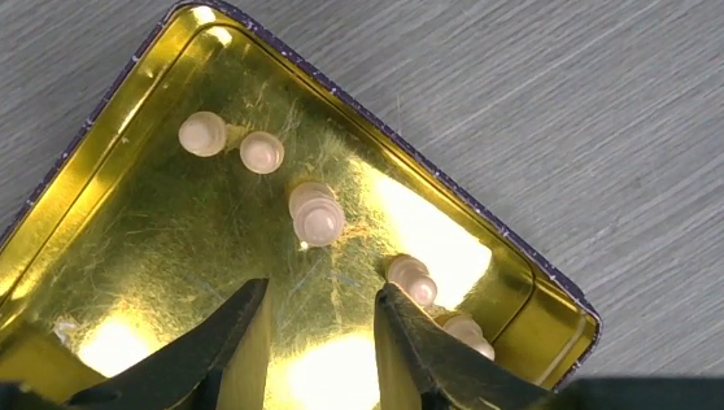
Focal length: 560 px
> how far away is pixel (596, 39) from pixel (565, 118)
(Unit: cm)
approx. 3.3 cm
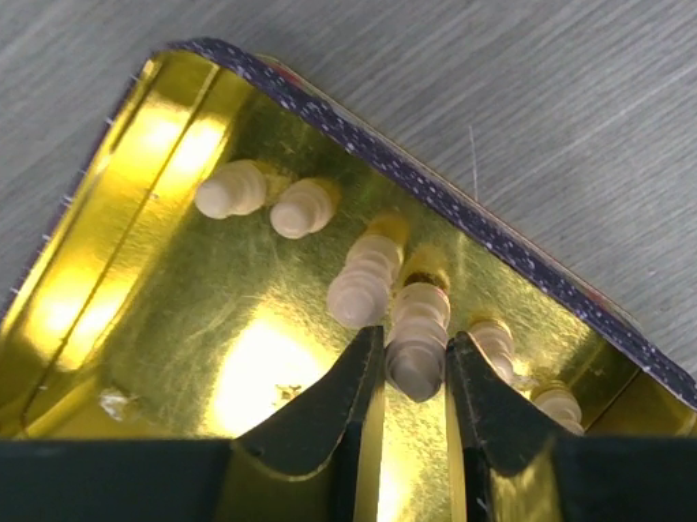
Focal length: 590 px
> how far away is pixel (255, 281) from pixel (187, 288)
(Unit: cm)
approx. 2.4 cm
